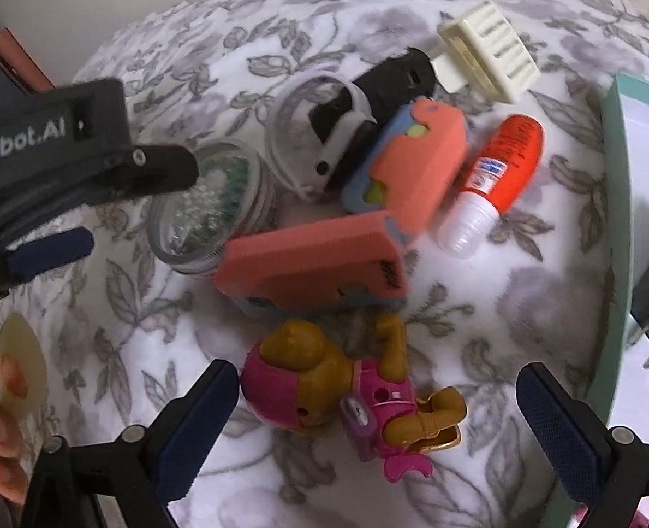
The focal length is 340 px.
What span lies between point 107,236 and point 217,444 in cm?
17.2

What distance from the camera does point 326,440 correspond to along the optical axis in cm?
12.6

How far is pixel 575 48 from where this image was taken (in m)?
0.149

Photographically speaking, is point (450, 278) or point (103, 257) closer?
point (450, 278)

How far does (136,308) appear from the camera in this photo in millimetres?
183

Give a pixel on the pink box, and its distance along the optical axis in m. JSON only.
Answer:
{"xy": [315, 262], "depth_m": 0.112}

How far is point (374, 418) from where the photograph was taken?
0.328 ft

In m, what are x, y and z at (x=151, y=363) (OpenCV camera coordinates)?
(-0.099, 0.055, 0.166)

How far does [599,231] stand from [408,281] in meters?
0.095

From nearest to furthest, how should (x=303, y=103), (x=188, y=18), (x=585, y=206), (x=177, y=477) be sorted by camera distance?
(x=177, y=477) → (x=585, y=206) → (x=303, y=103) → (x=188, y=18)

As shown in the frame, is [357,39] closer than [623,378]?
No

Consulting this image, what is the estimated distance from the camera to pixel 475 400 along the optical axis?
113 millimetres

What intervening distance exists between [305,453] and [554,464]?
9.8 centimetres

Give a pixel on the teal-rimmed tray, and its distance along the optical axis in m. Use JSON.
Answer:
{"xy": [612, 186], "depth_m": 0.108}

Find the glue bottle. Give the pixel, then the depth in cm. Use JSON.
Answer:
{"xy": [500, 177], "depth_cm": 11.9}

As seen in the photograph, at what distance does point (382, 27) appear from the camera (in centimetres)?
20.1

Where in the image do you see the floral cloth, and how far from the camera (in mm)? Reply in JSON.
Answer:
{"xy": [478, 333], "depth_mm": 121}

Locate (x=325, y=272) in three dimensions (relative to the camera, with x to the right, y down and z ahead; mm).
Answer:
(0, 3, 114)

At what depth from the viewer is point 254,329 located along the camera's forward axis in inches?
6.01

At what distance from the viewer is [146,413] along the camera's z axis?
157mm

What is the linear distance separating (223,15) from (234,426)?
409 millimetres
